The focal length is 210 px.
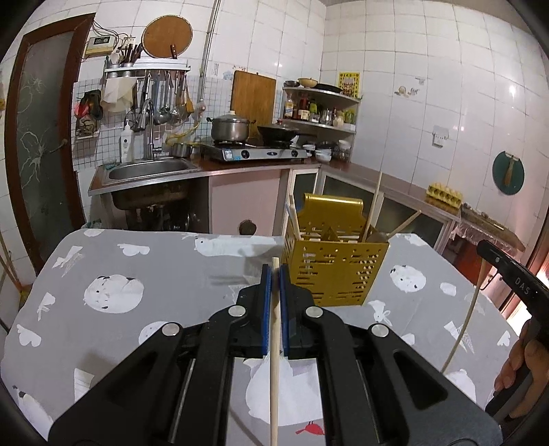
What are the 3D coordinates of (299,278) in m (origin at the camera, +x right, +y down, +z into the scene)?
(0.036, 0.087, 0.301)

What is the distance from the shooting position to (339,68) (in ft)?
5.71

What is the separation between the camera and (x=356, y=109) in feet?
5.78

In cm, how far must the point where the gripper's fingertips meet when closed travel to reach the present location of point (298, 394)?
18.4

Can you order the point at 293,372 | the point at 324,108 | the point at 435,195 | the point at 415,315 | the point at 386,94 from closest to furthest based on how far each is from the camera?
the point at 293,372 < the point at 415,315 < the point at 435,195 < the point at 386,94 < the point at 324,108

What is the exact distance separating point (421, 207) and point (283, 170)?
37.03 inches

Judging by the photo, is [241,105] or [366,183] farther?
[241,105]

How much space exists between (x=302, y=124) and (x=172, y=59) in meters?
1.34

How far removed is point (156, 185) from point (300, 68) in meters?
1.80

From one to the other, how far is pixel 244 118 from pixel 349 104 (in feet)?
3.88

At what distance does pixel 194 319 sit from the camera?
0.880 ft

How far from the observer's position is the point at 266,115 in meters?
1.71

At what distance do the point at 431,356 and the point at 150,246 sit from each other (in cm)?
57.7

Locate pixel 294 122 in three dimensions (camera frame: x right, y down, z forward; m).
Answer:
(0.197, -0.924, 1.900)

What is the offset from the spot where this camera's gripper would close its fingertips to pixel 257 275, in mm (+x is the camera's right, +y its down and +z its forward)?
(-31, 69, 248)

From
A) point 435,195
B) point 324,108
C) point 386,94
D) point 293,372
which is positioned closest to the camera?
point 293,372

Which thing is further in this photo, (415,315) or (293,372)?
(415,315)

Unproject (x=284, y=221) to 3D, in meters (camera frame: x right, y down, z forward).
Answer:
(0.072, 0.023, 1.570)

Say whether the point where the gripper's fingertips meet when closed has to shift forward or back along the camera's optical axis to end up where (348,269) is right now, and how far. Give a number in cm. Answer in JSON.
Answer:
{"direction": "forward", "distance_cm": 16.7}

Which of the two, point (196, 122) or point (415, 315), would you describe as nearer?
point (415, 315)

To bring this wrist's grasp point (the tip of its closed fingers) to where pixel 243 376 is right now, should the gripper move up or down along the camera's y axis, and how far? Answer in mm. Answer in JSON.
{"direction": "down", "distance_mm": 156}

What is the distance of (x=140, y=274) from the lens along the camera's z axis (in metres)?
0.32

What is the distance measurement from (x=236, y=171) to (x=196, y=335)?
109.8 centimetres

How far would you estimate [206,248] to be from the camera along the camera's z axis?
422mm

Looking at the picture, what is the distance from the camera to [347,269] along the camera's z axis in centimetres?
29.8

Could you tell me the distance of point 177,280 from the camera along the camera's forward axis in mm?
333

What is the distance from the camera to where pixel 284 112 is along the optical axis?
181.8cm
